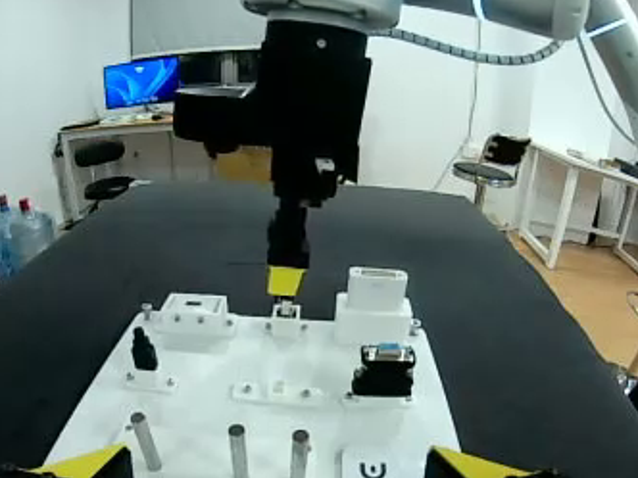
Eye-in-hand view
the depth at the spot at pixel [223, 321]? Reply in plain English. Answer: The camera is 316 millimeters from the spot at pixel [223, 321].
Taking depth into account, what's the distance between the spot at pixel [164, 160] and the spot at pixel [227, 394]? Reply in plain English. Answer: My estimate is 3016 millimeters.
What's the camera's distance to the spot at pixel [77, 331]? Reply in plain English. Answer: 310 millimeters.
How far from the camera would you say the spot at pixel [533, 400] is? Reply in plain English. Answer: I'd estimate 259 millimeters.
Which object, the spot at pixel [2, 219] or the spot at pixel [164, 160], has more distance to the camera? Reply in plain English. Answer: The spot at pixel [164, 160] sits farther back.
Along the viewing direction, how far away is the spot at pixel [227, 394]? Reply in plain English. Answer: I'd say 250 millimeters.
How far is the spot at pixel [77, 331] located from the spot at pixel [2, 219]? Reply in plain English. Answer: It's about 1849 millimeters.
